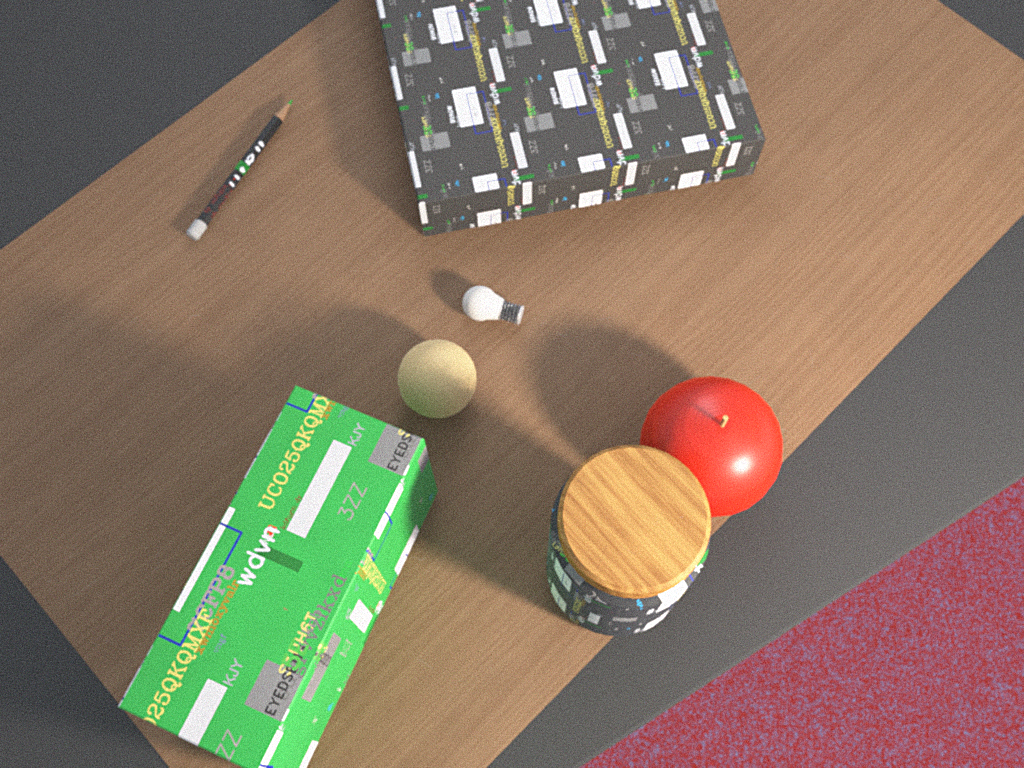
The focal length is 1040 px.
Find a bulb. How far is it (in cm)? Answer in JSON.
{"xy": [490, 306], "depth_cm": 58.6}
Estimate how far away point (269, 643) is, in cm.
44.5
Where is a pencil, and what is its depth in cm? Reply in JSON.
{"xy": [237, 174], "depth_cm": 63.1}
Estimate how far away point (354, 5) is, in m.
0.688
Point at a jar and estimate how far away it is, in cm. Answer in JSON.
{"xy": [626, 539], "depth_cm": 44.0}
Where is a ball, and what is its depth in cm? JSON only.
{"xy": [437, 378], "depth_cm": 54.3}
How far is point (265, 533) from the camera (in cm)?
46.3
